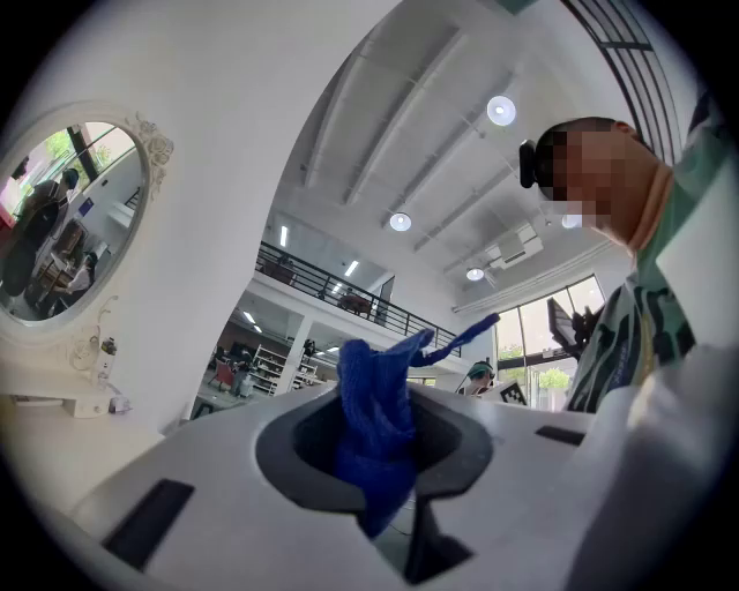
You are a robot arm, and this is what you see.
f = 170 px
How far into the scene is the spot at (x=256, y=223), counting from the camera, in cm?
129.6 cm
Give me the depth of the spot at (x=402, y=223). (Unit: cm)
363.6 cm
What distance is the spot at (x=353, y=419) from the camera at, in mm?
79 mm
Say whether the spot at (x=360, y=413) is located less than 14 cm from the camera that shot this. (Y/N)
Y
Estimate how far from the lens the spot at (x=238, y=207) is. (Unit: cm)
88.9 cm
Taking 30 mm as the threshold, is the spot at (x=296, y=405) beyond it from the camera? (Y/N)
Y
